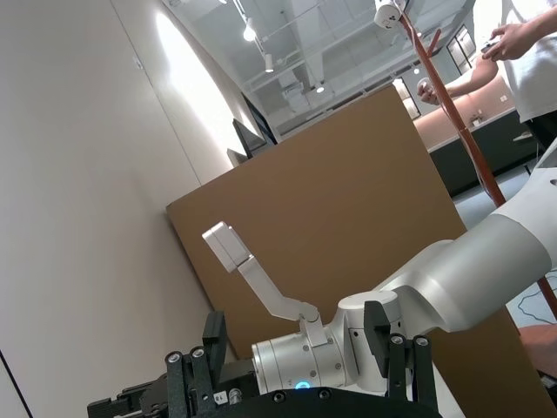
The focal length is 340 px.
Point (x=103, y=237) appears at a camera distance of 0.7 metres.
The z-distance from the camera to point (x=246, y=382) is 0.3 metres.
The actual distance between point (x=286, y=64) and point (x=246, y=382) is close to 4.5 metres.
